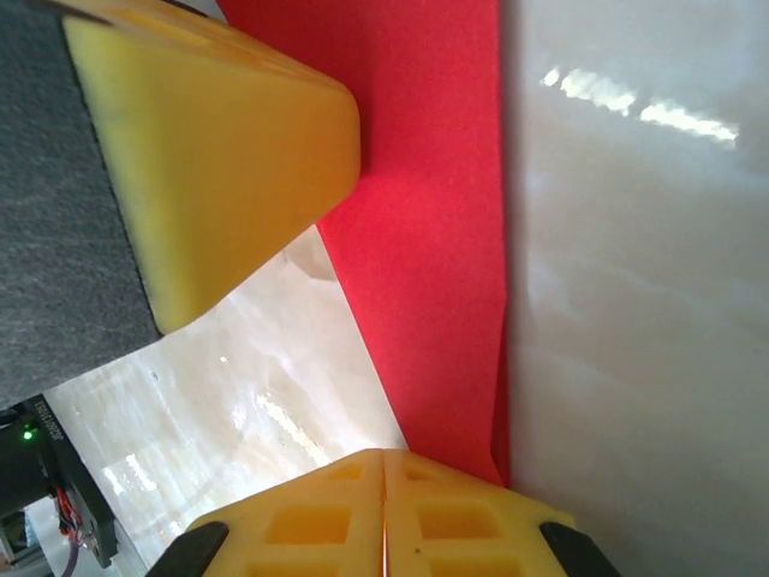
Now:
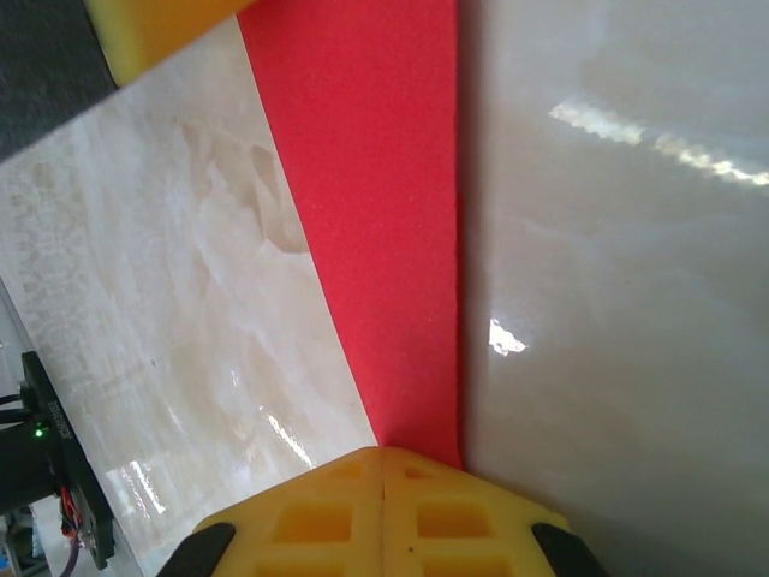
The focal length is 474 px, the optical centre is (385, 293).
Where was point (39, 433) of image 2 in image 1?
[27, 435]
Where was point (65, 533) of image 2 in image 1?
[64, 532]
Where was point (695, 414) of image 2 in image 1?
out of view
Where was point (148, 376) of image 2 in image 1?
[149, 387]
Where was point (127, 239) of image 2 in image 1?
hidden
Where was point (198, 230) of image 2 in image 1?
hidden
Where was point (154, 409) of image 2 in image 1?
[157, 419]
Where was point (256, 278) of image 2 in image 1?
[278, 301]
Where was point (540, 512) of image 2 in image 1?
on the gripper
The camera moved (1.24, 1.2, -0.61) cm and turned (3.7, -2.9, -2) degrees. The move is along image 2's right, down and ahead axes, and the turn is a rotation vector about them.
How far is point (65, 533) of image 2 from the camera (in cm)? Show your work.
Same point in image 1: (64, 532)
Lens distortion: small
Corrected for the turn = (64, 532) rotated by (-3.7, 2.9, 2) degrees = (79, 552)
Parallax in y = 552 - 533 = 19 px
Pixels from centre = 552 - 293 = 259 px
Depth = (focal length * move down - pixels from centre * move ahead) / parallax = (474 * 1.2 - 259 * (-0.61)) / 19 = (568.8 - (-157.99)) / 19 = 726.79 / 19 = 38.3 cm
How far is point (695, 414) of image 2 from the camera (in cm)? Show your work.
Same point in image 1: out of view, so can't triangulate
Depth by eye ≈ 5.4 cm
